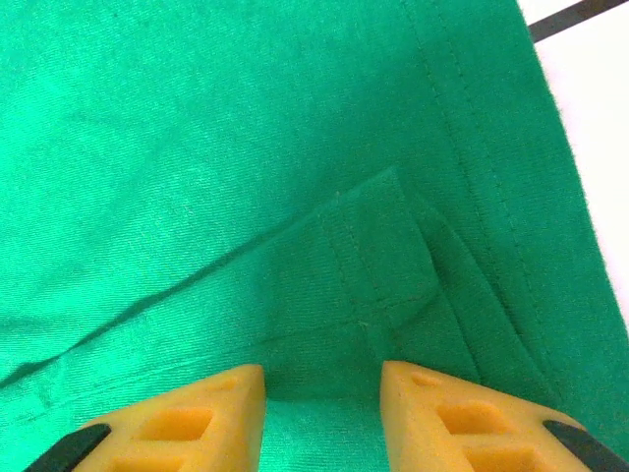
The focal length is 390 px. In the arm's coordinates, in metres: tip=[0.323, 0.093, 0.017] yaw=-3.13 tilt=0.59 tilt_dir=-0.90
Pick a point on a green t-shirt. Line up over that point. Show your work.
Green t-shirt: at (246, 147)
Where the gripper would land: (325, 380)
Gap right in the image: about -0.019 m
Gap up in the image: about 0.058 m
Image right, in the arm's axes = (cos(yaw), sin(yaw)) = (cos(-3.13), sin(-3.13)) = (-1.000, -0.012)
Image up, in the arm's axes = (-sin(yaw), cos(yaw)) = (0.012, -1.000)
Move = gap right * image right + gap up * image up = -0.019 * (-1.000, -0.012) + 0.058 * (0.012, -1.000) = (0.020, -0.058) m
New position = tip + move = (0.323, 0.093) + (0.020, -0.058) = (0.343, 0.035) m
Distance to move = sqrt(0.020^2 + (-0.058)^2) = 0.061 m
Lined up before the move (within 0.02 m)? 0.061 >= 0.02, so no
